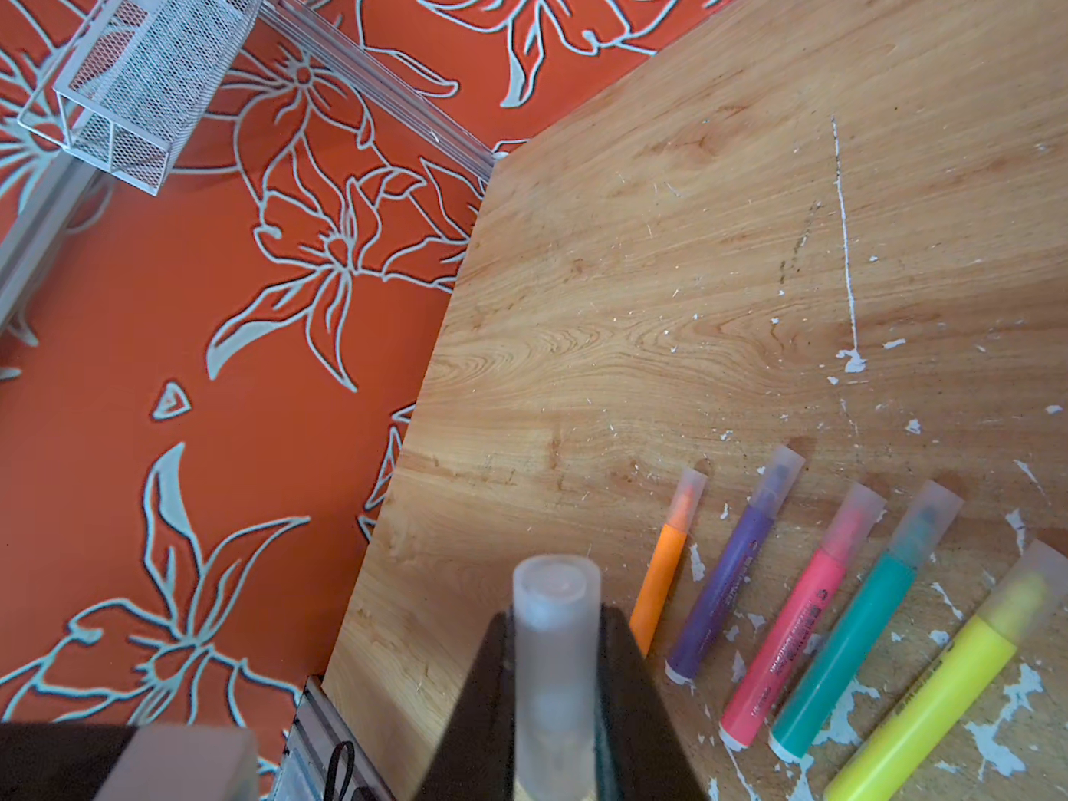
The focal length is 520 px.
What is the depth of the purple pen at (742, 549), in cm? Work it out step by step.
Physical span ≈ 13.3 cm
Opposite edges: (673, 681), (794, 452)
Span in pixels = √((794 - 673)² + (681 - 452)²) = 259 px
Depth = focal length · physical span / span in pixels = 520 · 13.3 / 259 = 26.7 cm
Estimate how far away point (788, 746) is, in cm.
22.7
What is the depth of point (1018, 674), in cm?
19.2
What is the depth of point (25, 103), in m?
0.528
